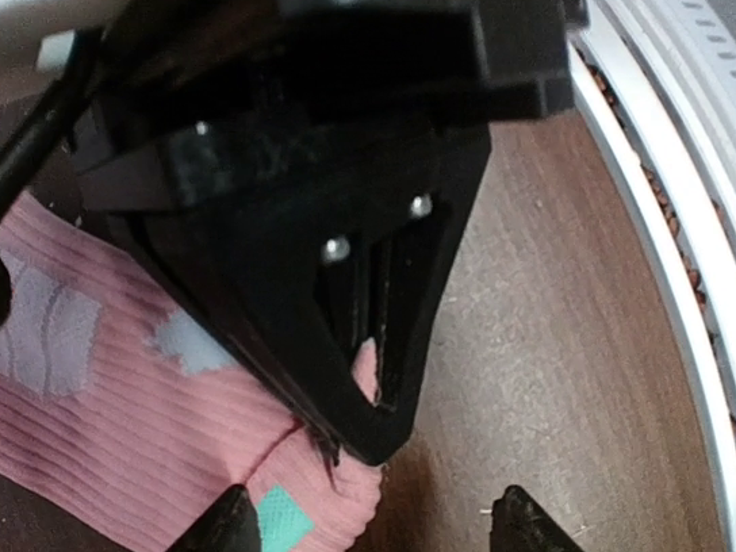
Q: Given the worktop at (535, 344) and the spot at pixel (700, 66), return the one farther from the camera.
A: The spot at pixel (700, 66).
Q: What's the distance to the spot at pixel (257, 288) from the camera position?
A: 6.1 centimeters.
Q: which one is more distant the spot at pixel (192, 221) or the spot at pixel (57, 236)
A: The spot at pixel (57, 236).
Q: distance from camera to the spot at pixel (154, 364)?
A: 11.9 centimeters.
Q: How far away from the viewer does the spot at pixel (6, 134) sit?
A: 14.4 centimeters.
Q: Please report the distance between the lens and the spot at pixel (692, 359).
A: 13.2 centimeters.
